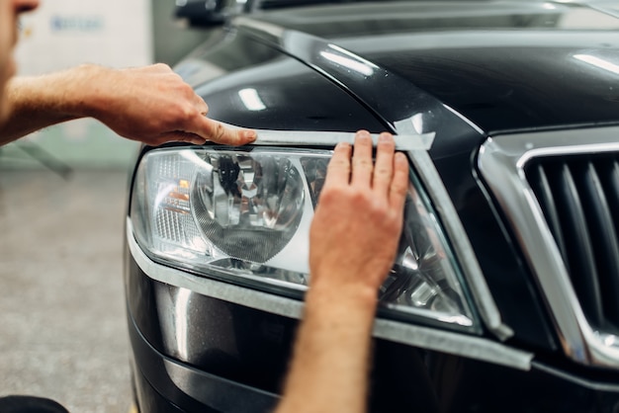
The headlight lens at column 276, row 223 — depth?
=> 115.2cm
